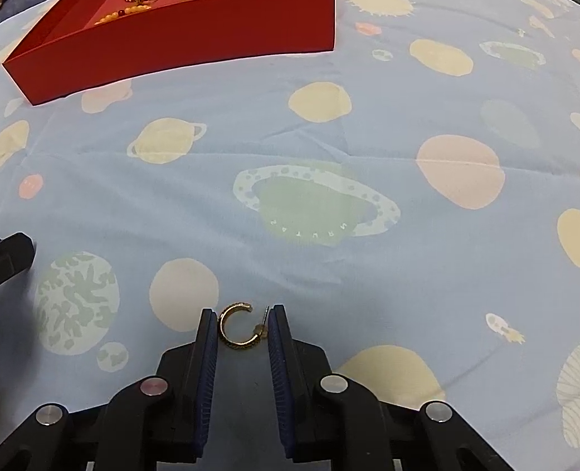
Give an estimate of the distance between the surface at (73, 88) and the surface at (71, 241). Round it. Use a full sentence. As the crow flies, the surface at (73, 88) to the surface at (71, 241) is 14 cm.
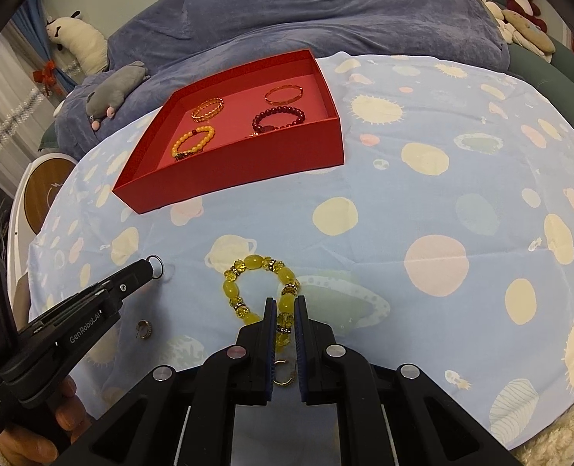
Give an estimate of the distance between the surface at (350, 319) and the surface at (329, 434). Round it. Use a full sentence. As the crow flies, the surface at (350, 319) to the surface at (329, 434) is 7 cm.
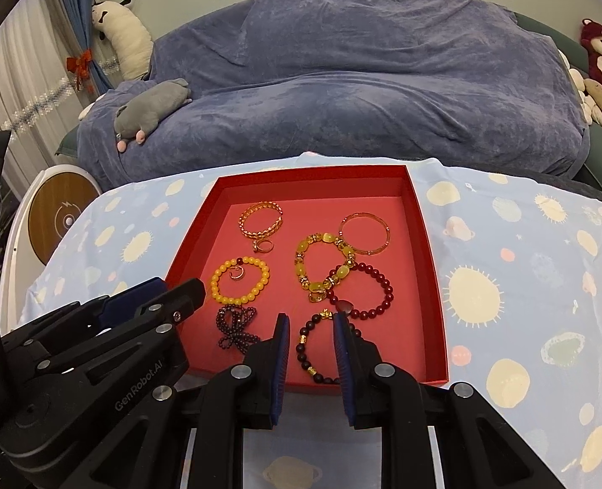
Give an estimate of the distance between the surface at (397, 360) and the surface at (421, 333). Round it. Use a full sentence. As the crow flies, the surface at (397, 360) to the surface at (421, 333) is 3 cm.
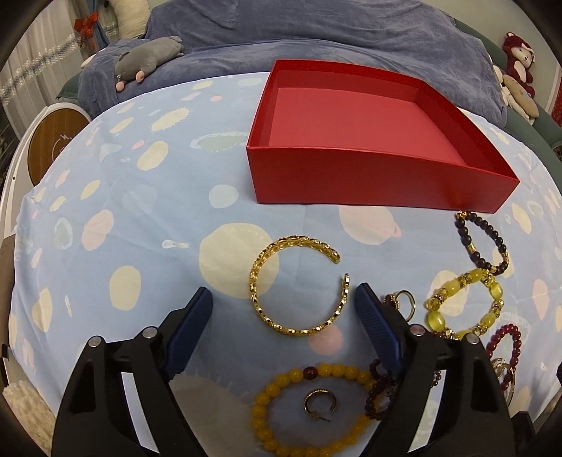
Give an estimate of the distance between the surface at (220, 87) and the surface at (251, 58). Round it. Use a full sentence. As the crow flies, the surface at (220, 87) to the surface at (251, 58) is 52 cm.
